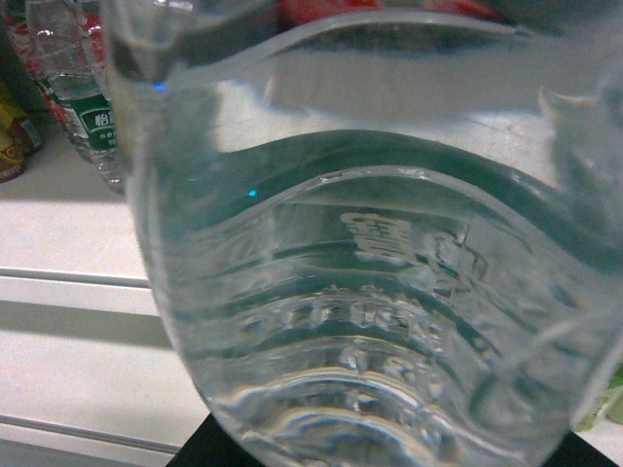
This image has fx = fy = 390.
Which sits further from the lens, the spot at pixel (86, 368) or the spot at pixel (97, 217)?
spot at pixel (86, 368)
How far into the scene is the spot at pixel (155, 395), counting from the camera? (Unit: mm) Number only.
526
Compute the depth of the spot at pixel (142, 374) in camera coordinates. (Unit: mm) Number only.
553
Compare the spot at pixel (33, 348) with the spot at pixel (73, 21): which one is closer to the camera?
spot at pixel (73, 21)
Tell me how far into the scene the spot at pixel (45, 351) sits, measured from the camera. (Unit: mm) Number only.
604
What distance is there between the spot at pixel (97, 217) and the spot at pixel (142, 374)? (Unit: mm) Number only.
251
